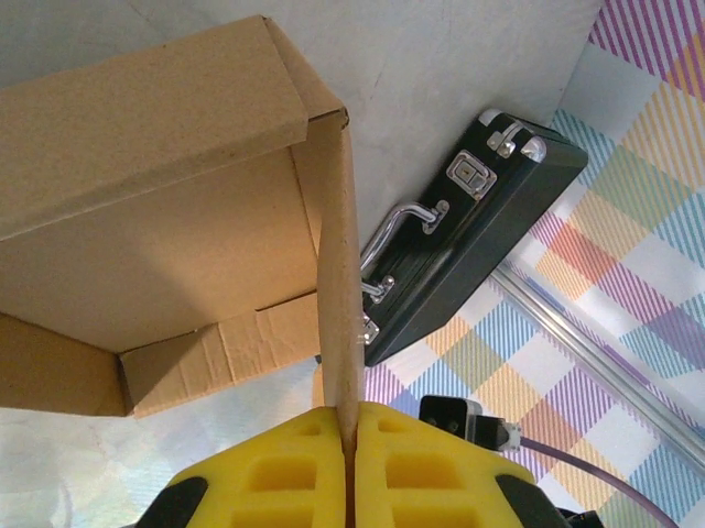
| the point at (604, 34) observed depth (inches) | 15.7 |
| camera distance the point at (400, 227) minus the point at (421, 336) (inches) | -5.3 |
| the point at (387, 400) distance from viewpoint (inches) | 32.2 |
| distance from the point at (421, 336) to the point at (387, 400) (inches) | 12.1 |
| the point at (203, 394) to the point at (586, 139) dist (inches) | 19.1 |
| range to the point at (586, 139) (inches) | 19.4 |
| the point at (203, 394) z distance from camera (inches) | 10.6 |
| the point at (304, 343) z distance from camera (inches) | 10.9 |
